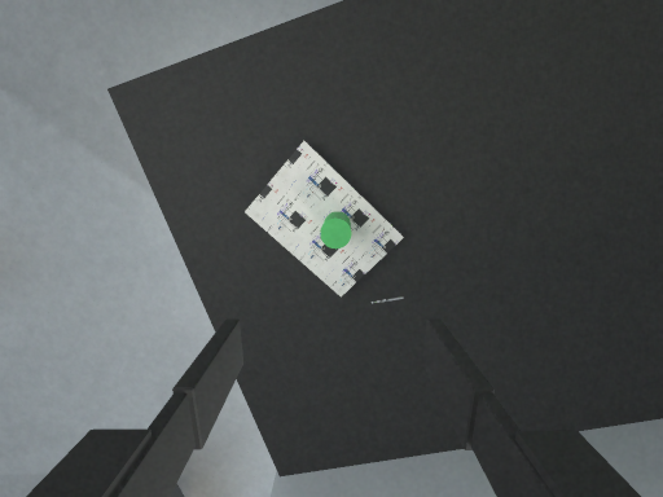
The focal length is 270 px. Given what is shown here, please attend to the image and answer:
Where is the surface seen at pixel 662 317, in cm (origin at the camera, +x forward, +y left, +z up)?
(45.3, -55.4, -11.6)

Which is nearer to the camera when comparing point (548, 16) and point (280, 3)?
point (548, 16)

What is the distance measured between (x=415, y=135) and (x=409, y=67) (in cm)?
8.8

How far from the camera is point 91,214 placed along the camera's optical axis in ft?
4.31

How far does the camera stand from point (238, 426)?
1.63 m

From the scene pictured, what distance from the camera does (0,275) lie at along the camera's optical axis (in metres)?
1.44

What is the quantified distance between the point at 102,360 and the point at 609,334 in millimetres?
2150

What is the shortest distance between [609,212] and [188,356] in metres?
1.77

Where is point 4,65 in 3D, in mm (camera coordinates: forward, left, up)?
(1153, 1392, 780)

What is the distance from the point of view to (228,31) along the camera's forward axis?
42.29 inches

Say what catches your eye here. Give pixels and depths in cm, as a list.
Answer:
- cylinder (336, 231): 35.5 cm
- book (306, 210): 41.4 cm

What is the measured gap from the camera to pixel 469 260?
0.45 meters

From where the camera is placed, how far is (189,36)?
1086mm

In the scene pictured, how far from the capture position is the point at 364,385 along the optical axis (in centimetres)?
52.3

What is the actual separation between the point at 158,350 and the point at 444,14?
5.997 feet

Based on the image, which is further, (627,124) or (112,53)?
(112,53)

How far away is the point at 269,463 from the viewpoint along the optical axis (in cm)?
170.2

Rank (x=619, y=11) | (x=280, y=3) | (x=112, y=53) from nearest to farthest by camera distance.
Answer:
1. (x=619, y=11)
2. (x=280, y=3)
3. (x=112, y=53)
